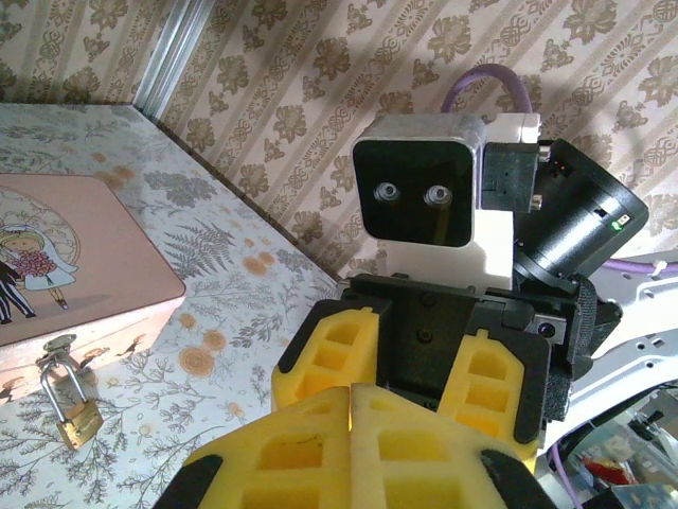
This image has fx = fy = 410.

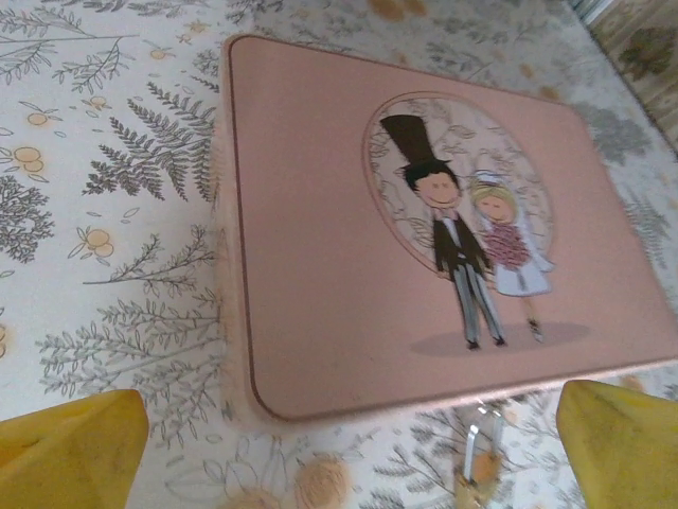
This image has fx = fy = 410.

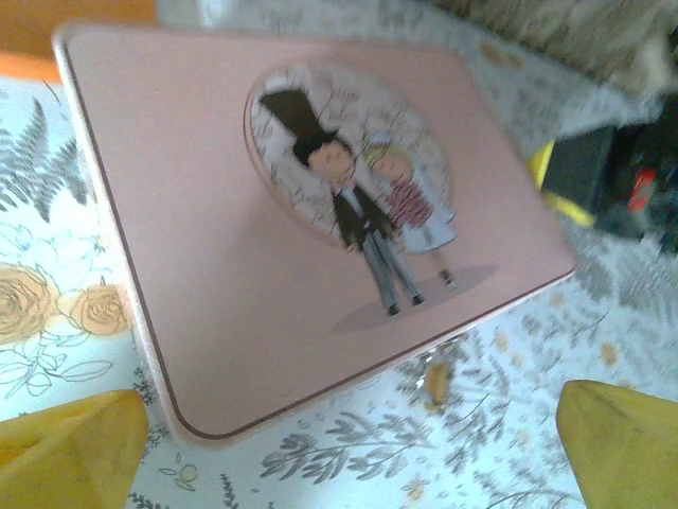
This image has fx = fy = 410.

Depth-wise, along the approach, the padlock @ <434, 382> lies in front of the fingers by 14.2 centimeters.
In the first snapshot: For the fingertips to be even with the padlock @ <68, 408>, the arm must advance 18.1 centimeters.
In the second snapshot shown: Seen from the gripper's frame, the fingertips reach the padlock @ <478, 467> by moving 7.1 centimeters right, 12.8 centimeters down and 8.0 centimeters forward.
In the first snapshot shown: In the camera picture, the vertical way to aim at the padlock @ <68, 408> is down.
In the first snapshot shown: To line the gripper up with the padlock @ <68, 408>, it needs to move 23.2 centimeters left.
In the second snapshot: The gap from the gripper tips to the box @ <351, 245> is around 8.5 centimeters.
